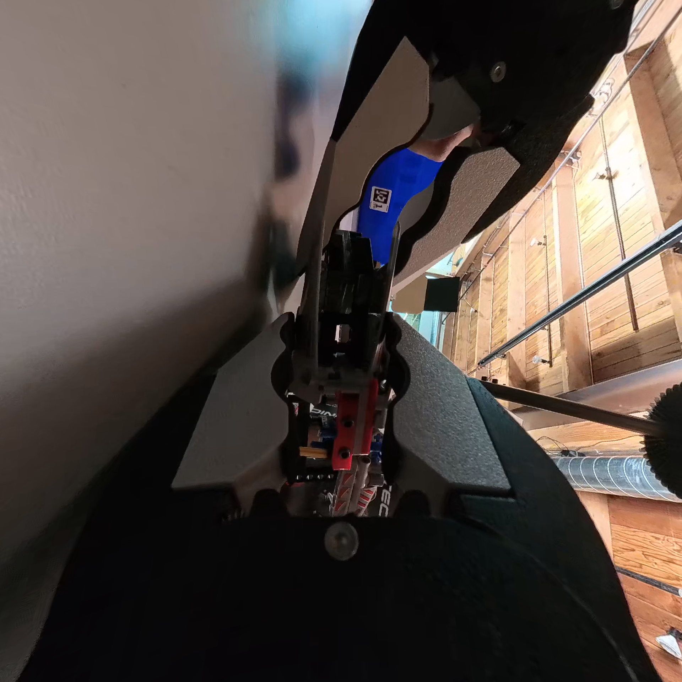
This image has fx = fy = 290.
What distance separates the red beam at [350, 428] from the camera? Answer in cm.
13.2 cm

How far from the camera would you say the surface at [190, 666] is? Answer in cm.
3.7 cm

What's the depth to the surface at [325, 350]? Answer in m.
0.139 m

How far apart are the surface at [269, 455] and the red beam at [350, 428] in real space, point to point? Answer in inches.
2.7 in

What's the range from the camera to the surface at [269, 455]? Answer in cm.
6.8 cm

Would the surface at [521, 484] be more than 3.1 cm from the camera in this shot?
Yes

